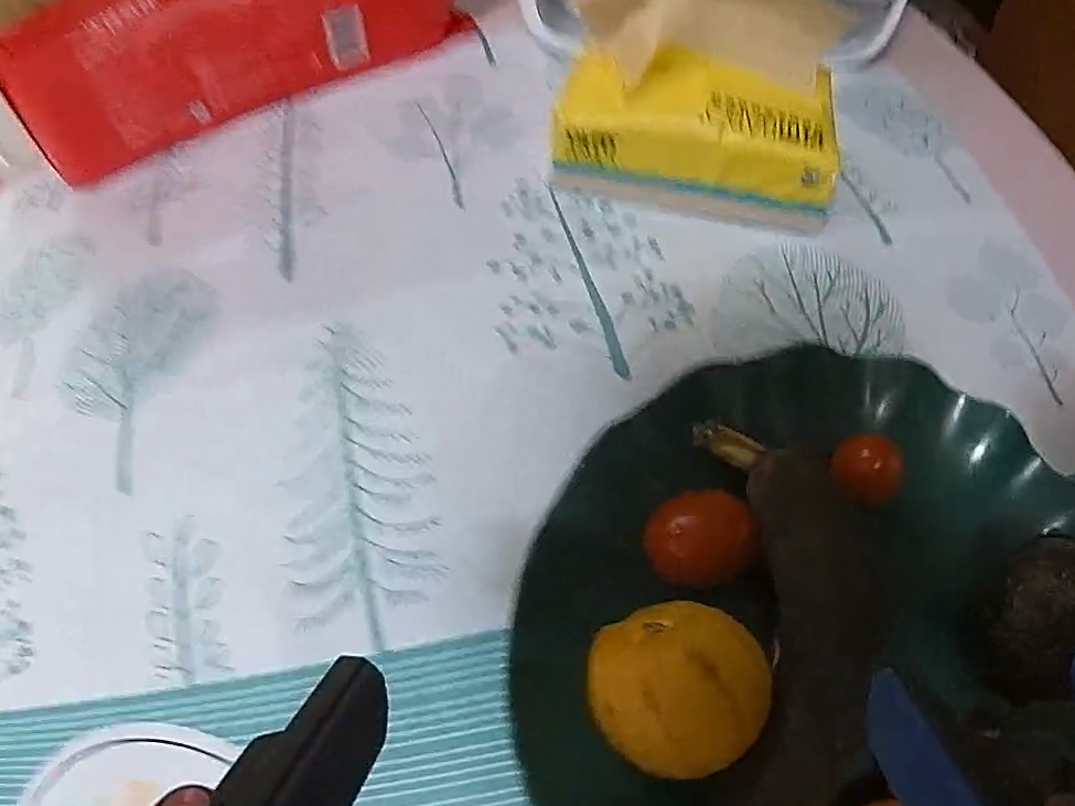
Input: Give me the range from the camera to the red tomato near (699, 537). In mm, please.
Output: 215 mm
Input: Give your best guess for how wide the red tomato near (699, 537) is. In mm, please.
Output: 37 mm
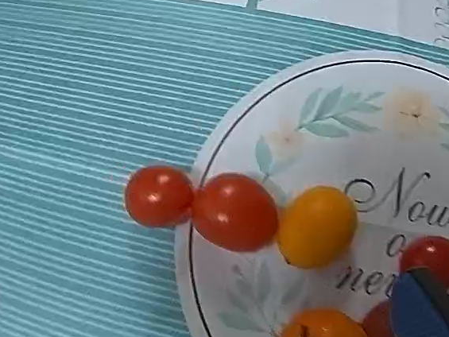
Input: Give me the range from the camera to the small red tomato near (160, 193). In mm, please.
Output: 201 mm
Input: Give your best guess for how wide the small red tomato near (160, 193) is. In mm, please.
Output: 29 mm
